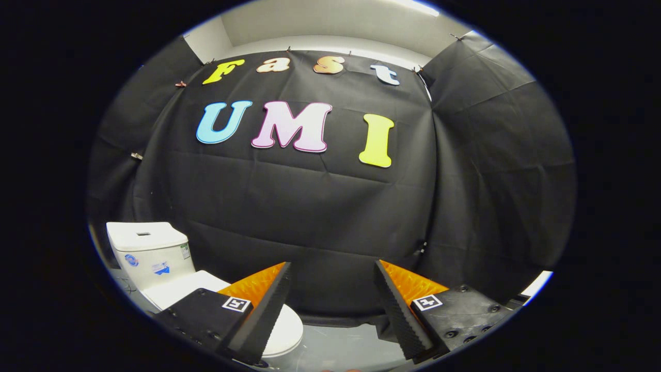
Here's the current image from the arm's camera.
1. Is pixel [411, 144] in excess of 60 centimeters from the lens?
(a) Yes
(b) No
(a) Yes
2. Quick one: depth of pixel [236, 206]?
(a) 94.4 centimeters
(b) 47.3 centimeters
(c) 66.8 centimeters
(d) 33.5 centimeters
(c) 66.8 centimeters
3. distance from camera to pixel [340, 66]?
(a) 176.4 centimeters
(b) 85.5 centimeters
(b) 85.5 centimeters
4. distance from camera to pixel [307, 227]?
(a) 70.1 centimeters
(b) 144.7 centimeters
(a) 70.1 centimeters
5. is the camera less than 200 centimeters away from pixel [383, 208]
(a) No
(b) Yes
(b) Yes
